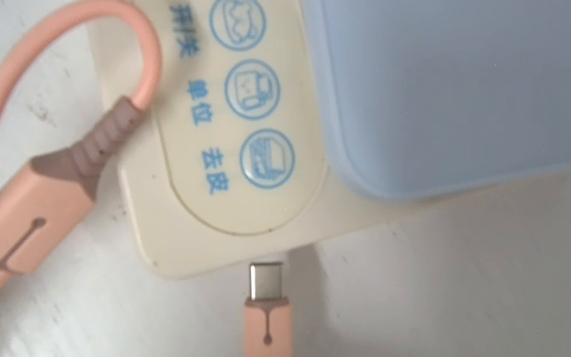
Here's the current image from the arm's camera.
[request] What depth would a depth sensor at the camera report for the electronic scale at [229, 115]?
[reply] Approx. 9.2 cm.
[request] What depth would a depth sensor at the camera report for the USB-C plug at [266, 309]?
[reply] Approx. 8.5 cm.
[request] What depth would a depth sensor at the camera report for point [229, 156]?
[reply] Approx. 9.2 cm.
